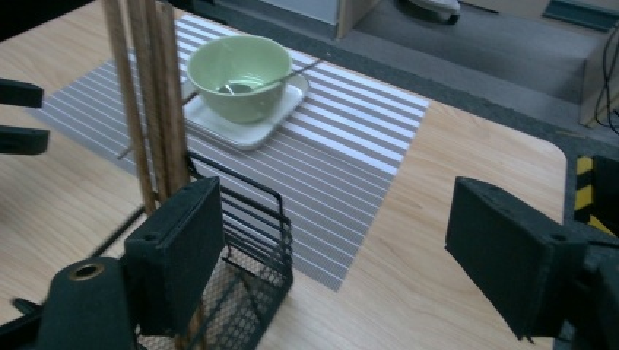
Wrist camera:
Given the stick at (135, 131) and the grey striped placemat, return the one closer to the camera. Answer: the stick
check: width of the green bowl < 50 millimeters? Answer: no
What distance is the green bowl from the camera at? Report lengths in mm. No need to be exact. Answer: 417 millimeters
